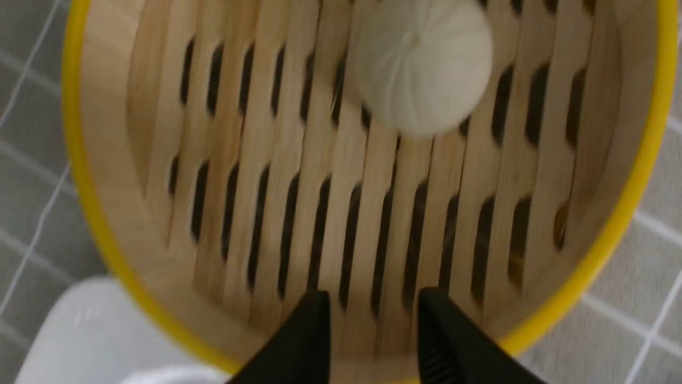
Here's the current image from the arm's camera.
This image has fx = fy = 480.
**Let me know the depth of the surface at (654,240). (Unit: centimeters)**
22.2

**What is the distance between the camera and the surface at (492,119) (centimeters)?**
20.3

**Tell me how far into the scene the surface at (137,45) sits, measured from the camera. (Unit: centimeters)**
21.9

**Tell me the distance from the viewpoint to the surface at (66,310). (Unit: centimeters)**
24.0

